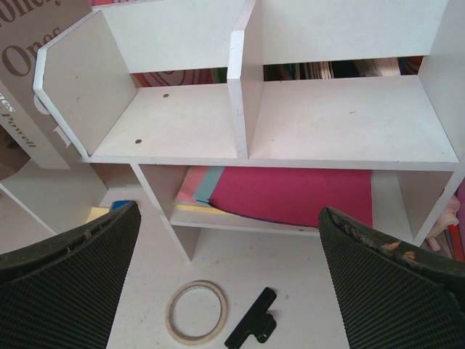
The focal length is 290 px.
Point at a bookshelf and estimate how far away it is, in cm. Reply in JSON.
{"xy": [394, 126], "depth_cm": 28.2}
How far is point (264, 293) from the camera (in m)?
0.434
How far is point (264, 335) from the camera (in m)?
0.392
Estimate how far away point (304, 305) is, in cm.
41.7
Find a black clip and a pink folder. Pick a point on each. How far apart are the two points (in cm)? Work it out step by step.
Black clip: at (259, 323), depth ≈ 40.0 cm
Pink folder: at (280, 195), depth ≈ 39.0 cm
Difference across the image ≈ 18.2 cm
Depth difference = 40.0 - 39.0 = 1.0 cm
Straight-line distance = √(difference across the image² + depth difference²) = √(18.2² + 1.0²) = 18.2 cm
